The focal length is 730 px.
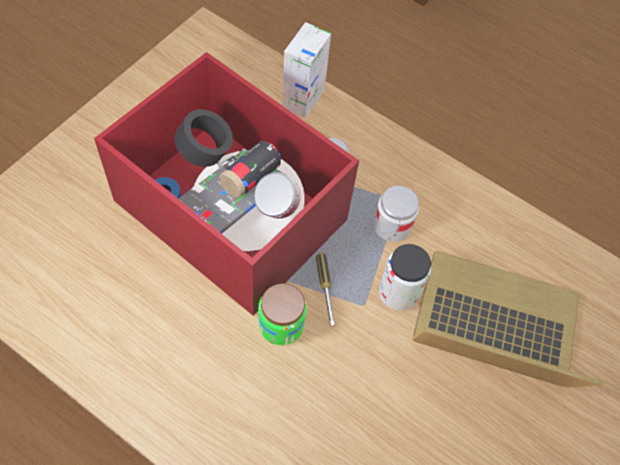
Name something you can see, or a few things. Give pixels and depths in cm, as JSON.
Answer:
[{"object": "jar", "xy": [250, 169], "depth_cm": 139.2}, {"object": "laptop", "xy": [500, 320], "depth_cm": 147.0}, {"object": "screwdriver", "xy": [325, 283], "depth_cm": 147.8}]

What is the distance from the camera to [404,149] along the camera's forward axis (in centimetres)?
168.3

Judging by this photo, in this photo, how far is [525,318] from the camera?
147.6 cm

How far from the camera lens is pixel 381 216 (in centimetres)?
150.2

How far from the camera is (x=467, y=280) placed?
1511mm

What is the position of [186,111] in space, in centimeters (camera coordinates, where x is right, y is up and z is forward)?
(-26.2, 25.6, 156.1)

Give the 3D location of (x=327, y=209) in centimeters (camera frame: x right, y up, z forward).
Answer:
(3.5, 4.4, 142.0)

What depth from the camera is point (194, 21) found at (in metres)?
1.841

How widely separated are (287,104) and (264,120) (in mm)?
207

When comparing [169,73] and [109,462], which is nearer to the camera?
[169,73]

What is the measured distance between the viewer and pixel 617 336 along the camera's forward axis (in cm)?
148.2

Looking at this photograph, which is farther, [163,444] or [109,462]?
[109,462]

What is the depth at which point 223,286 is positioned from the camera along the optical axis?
1.455m

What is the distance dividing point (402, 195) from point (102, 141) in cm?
59.7

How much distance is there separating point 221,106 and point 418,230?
19.89 inches

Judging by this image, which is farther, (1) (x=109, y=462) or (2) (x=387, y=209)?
(1) (x=109, y=462)

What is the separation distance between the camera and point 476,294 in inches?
58.94

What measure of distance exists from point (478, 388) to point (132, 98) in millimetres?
1004
